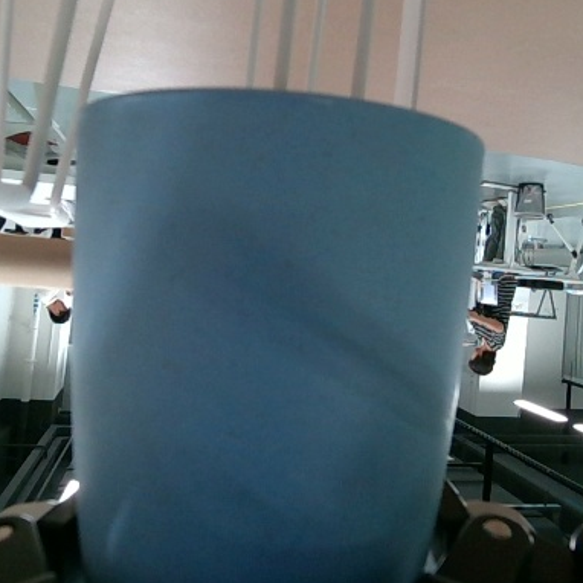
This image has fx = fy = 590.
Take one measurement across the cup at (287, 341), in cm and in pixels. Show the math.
Real span: about 6.8 cm
Edge pixels: (72, 337), (459, 345)
Span in the image = sqrt((459 - 72)^2 + (345 - 337)^2) = 387 px
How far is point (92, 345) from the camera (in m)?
0.098
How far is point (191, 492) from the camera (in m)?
0.091
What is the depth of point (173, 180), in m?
0.087
